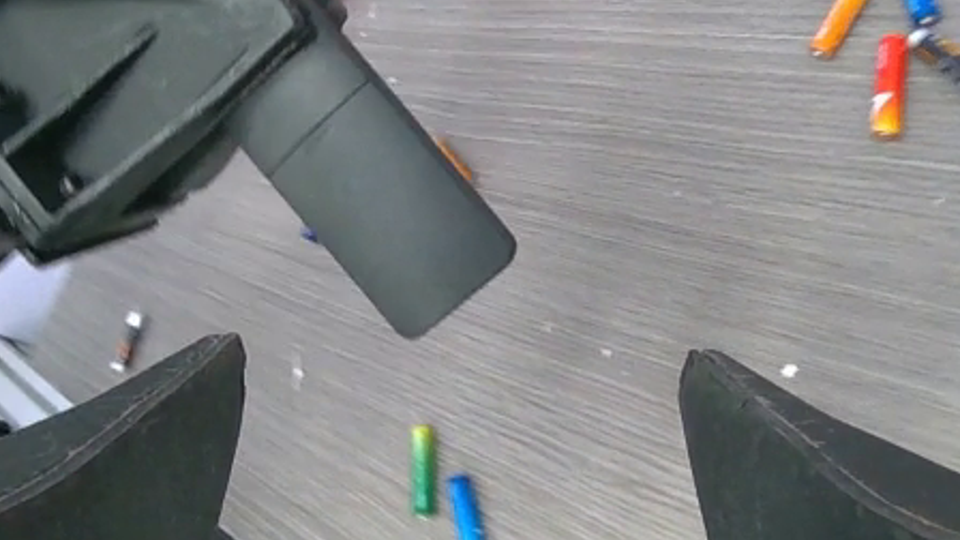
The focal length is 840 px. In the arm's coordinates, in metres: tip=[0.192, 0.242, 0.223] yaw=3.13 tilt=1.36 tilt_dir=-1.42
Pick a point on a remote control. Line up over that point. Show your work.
Remote control: pixel (369, 181)
Where the gripper would land: (815, 510)
Error right in the picture ~ -0.039 m
Error up in the picture ~ 0.057 m
Picture right, in the arm's axes = (cos(yaw), sin(yaw)) = (cos(3.13), sin(3.13)) = (-1.000, 0.012)
Picture up, in the arm's axes = (-sin(yaw), cos(yaw)) = (-0.012, -1.000)
Move = error right * picture right + error up * picture up = -0.039 * (-1.000, 0.012) + 0.057 * (-0.012, -1.000) = (0.038, -0.057) m
Goal = tip + move = (0.192, 0.242) + (0.038, -0.057) = (0.230, 0.185) m
Distance to move = sqrt(0.038**2 + (-0.057)**2) = 0.069 m
Lined up to begin with (within 0.02 m)? 0.069 >= 0.02, so no
